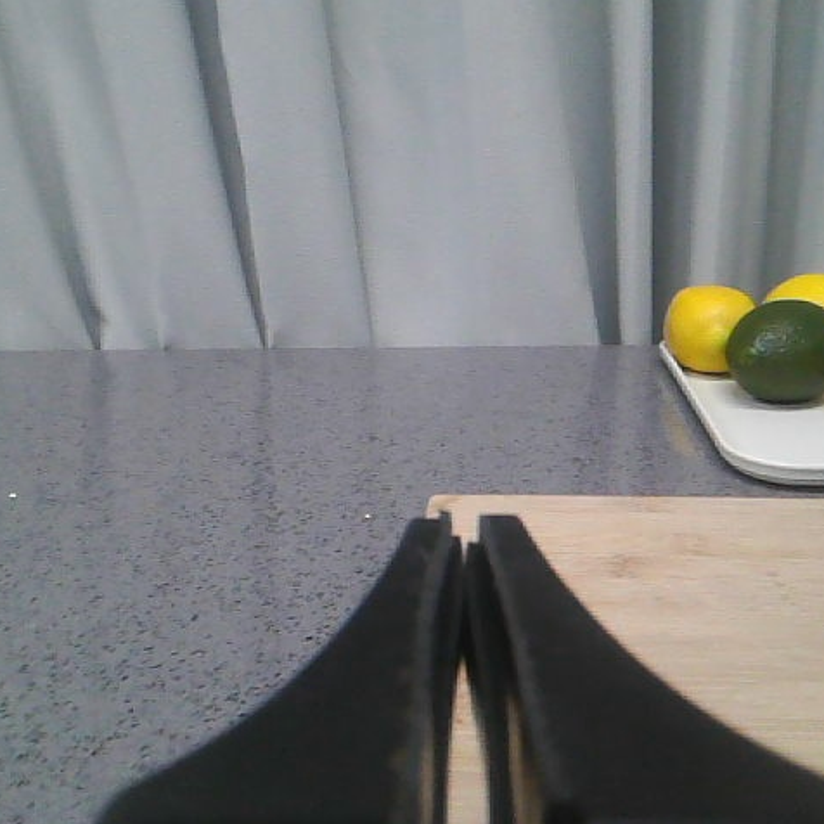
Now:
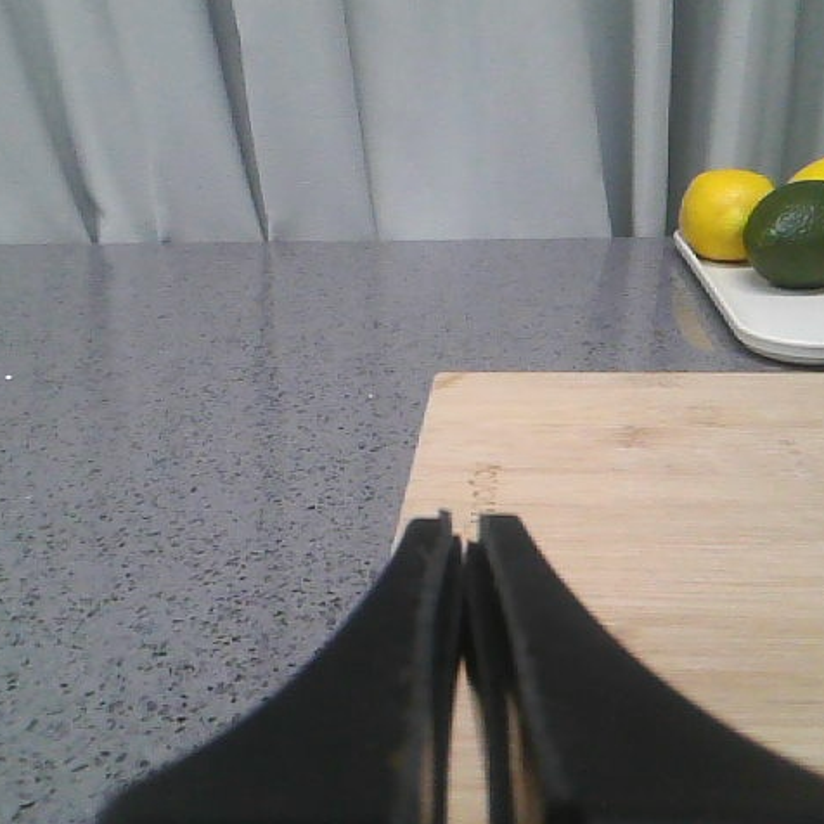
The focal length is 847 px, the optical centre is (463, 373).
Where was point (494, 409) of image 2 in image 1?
hidden
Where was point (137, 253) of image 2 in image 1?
[139, 359]
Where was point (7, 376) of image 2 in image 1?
[12, 494]
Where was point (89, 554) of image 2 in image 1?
[92, 688]
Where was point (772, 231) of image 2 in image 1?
[753, 349]
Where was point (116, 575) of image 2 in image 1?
[119, 711]
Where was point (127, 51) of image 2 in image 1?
[137, 170]
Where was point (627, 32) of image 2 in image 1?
[612, 155]
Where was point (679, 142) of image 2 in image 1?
[663, 256]
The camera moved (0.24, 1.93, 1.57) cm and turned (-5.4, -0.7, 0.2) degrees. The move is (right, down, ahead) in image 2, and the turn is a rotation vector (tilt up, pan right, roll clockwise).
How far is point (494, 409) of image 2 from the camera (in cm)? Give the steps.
In image 1: hidden, so can't triangulate
Depth ≈ 34.2 cm
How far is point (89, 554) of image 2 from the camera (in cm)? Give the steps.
In image 1: (92, 688)
Lens distortion: small
Corrected for the turn = (92, 688) rotated by (5.4, 0.7, -0.2) degrees = (116, 600)
Disparity in y = 600 − 554 = 46 px
Pixels from centre = 600 − 373 = 227 px
Depth = (focal length × move down − pixels from centre × move ahead) ÷ disparity = (847 × 1.93 − 227 × 1.57) ÷ 46 = (1634.71 − 356.39) ÷ 46 = 1278.32 ÷ 46 = 27.8 cm
